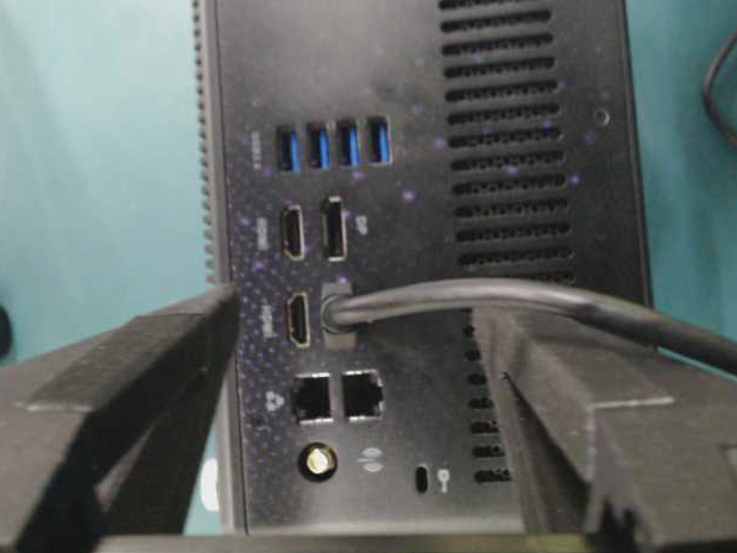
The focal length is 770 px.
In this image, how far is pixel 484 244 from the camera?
0.204 metres

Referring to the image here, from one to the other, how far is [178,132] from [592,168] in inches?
10.52

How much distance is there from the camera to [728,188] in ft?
1.241

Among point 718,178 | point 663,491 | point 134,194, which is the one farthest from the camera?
point 134,194

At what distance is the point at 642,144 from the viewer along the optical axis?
15.14 inches

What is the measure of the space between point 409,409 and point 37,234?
0.966 feet

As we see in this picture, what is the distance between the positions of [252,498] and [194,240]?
22.4cm

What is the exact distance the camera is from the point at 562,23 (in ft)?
0.673

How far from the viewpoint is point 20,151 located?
423mm

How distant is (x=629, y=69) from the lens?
0.202 m

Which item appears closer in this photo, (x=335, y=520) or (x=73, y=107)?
(x=335, y=520)

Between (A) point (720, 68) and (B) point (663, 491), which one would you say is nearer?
(B) point (663, 491)

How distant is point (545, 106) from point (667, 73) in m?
0.213

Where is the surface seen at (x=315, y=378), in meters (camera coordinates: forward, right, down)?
(0.214, -0.015, 0.028)

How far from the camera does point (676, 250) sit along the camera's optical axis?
15.00 inches

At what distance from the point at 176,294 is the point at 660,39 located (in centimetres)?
27.8

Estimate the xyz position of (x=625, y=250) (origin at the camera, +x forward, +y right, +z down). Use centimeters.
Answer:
(19.9, 6.6, -0.7)

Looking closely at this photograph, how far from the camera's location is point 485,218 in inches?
8.05

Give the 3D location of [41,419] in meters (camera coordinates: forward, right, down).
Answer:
(0.081, -0.035, 0.015)

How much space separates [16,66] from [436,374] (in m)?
0.336

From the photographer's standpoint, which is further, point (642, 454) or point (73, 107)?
point (73, 107)

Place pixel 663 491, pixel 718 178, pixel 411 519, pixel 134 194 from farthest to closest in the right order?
pixel 134 194
pixel 718 178
pixel 411 519
pixel 663 491

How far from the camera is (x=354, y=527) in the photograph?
0.204 meters
